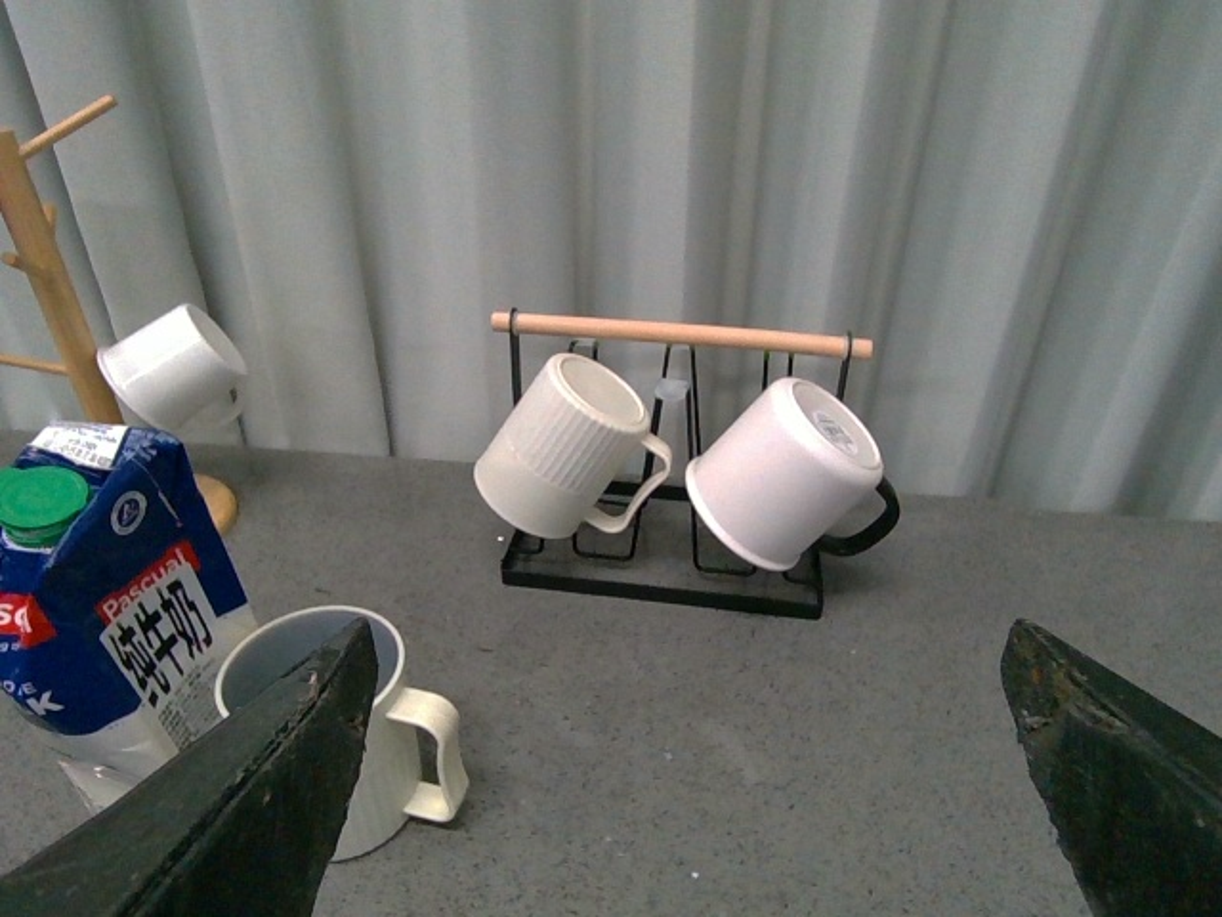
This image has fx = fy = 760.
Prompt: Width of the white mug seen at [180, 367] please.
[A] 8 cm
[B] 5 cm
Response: [A] 8 cm

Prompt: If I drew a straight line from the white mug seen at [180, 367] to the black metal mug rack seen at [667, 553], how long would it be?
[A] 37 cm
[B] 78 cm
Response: [A] 37 cm

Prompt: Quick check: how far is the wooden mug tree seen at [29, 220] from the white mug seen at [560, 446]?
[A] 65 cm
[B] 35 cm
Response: [B] 35 cm

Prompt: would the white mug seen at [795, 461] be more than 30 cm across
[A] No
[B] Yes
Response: [A] No

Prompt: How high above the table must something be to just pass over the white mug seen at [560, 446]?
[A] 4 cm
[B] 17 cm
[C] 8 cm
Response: [B] 17 cm

